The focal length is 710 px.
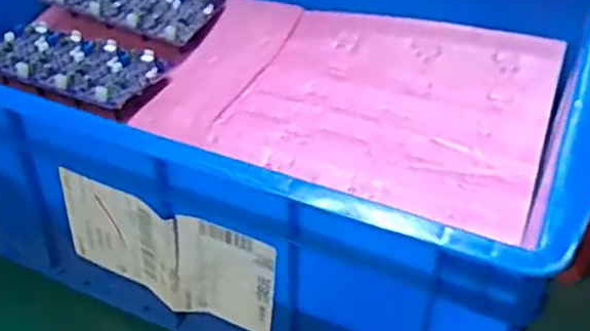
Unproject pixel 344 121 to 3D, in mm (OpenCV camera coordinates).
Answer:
(45, -42, 672)

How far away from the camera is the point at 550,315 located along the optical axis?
1.37 meters

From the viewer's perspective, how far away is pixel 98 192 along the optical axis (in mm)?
504

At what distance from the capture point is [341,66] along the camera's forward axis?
0.74m

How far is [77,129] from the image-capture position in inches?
18.05

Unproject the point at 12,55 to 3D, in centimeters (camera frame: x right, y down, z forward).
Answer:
(-28.8, -11.2, 70.0)

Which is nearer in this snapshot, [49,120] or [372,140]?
[49,120]

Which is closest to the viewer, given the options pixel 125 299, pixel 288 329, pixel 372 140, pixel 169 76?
pixel 288 329

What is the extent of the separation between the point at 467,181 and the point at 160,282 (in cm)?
26.8

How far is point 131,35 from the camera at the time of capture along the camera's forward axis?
0.76m

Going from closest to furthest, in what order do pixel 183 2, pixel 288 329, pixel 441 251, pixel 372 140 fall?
pixel 441 251 < pixel 288 329 < pixel 372 140 < pixel 183 2

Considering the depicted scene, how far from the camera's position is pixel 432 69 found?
2.384 feet

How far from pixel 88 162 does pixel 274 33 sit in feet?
1.12

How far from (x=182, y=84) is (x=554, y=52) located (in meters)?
0.36

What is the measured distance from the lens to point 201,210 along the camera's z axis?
47.2 centimetres

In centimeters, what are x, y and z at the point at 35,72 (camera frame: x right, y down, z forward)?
(-25.2, -9.0, 66.9)

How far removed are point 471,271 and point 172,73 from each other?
427 millimetres

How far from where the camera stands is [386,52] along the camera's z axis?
74.6cm

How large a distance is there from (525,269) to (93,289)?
35.9 centimetres

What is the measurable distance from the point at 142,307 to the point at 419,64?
0.36 metres

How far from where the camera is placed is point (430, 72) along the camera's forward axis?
0.72 metres

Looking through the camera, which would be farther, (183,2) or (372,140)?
(183,2)

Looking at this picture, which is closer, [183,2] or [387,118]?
[387,118]
